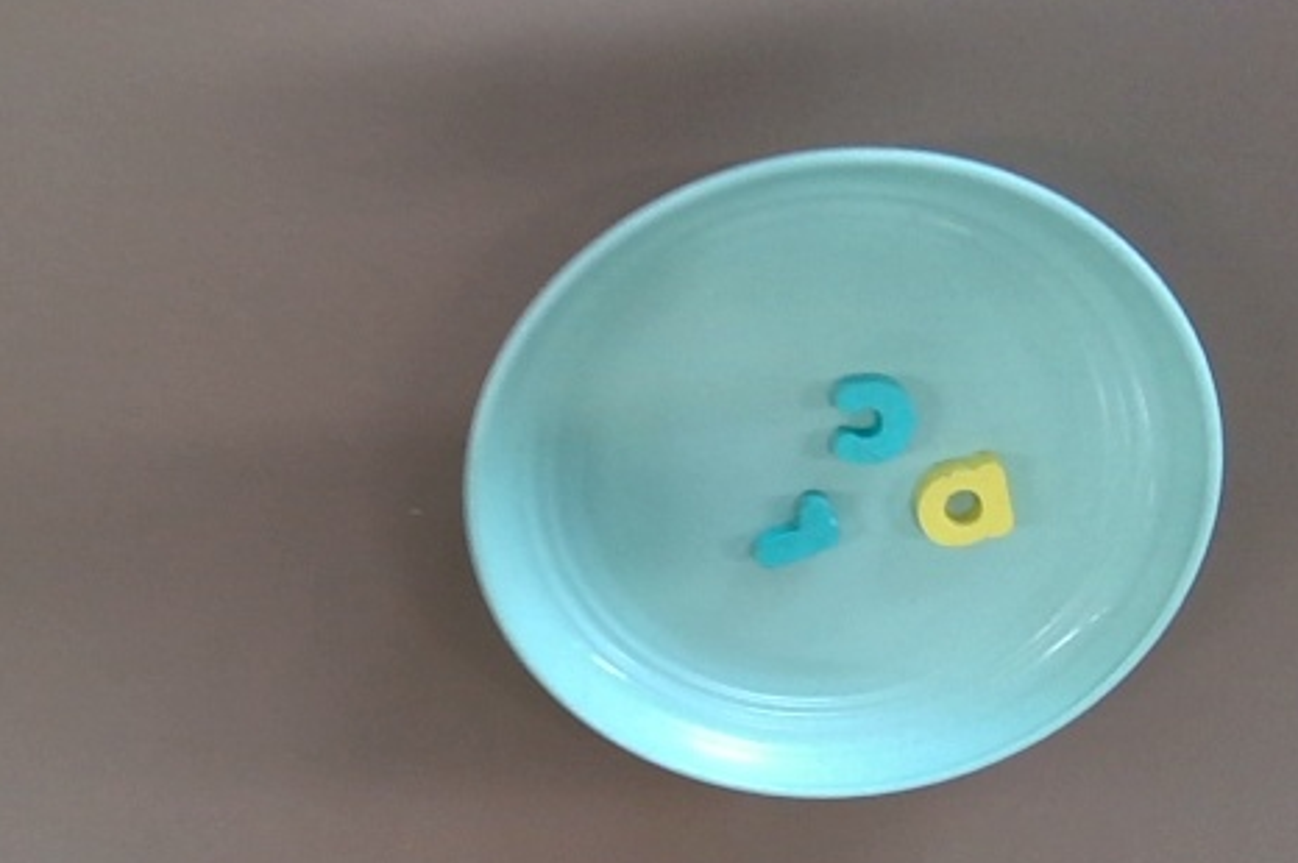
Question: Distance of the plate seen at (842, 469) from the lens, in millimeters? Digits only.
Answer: 306

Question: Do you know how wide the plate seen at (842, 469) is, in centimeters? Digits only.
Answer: 19.4

